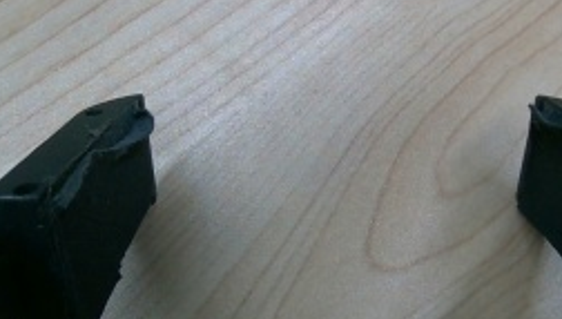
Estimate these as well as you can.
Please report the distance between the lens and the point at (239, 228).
Roughly 10.0 cm.
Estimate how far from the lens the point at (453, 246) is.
Roughly 9.7 cm.
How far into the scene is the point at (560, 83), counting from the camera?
Roughly 11.0 cm.
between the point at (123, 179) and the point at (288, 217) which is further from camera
The point at (288, 217).
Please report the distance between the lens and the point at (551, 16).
Roughly 11.8 cm.
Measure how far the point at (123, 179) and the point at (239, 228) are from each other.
Roughly 2.9 cm.
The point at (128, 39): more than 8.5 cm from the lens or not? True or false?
True.
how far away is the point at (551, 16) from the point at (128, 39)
Roughly 10.6 cm.
